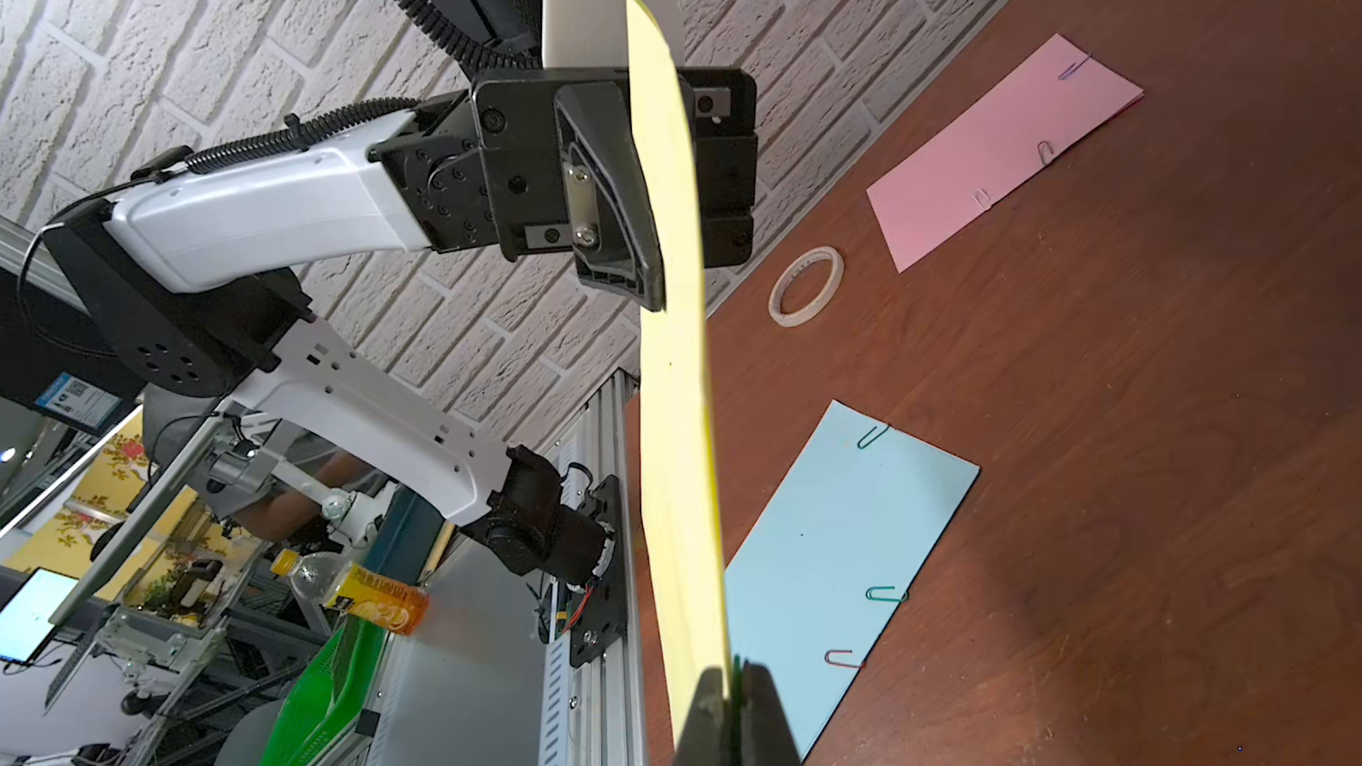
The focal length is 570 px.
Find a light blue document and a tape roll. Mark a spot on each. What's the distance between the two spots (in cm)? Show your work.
Light blue document: at (861, 506), depth ≈ 39.7 cm
Tape roll: at (815, 255), depth ≈ 60.8 cm
Gap in the image plane ≈ 20.4 cm
Depth gap = 60.8 - 39.7 = 21.1 cm
Total distance = sqrt(gap in the image plane^2 + depth gap^2) = sqrt(20.4^2 + 21.1^2) = 29.3 cm
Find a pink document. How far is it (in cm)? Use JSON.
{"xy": [1058, 97], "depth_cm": 48.0}
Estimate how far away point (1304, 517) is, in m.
0.236
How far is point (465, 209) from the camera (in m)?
0.271
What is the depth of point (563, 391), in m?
0.833
